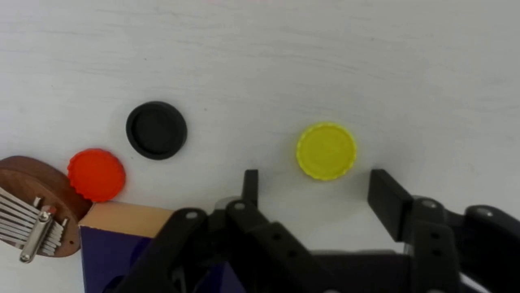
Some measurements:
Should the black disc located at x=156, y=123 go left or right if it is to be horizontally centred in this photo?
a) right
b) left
a) right

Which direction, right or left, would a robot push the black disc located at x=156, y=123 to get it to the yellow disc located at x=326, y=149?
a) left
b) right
b) right

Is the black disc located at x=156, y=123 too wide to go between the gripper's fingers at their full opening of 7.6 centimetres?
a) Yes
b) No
b) No

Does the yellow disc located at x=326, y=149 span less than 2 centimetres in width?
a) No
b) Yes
a) No

